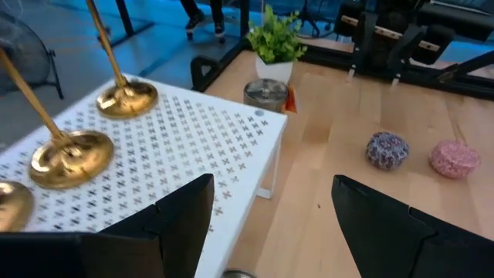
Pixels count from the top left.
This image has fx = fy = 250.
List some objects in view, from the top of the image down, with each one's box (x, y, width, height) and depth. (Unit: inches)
- gold metal stand: [86, 0, 72, 119], 10.8 in
- green potted plant: [247, 5, 59, 78], 20.2 in
- black electric fan: [0, 11, 63, 88], 72.7 in
- gold metal stand: [0, 48, 113, 141], 8.3 in
- white perforated metal rack: [0, 75, 286, 203], 10.2 in
- purple yarn ball: [366, 132, 43, 39], 16.2 in
- pink yarn ball: [429, 140, 51, 39], 15.9 in
- gold metal stand: [0, 181, 34, 51], 7.3 in

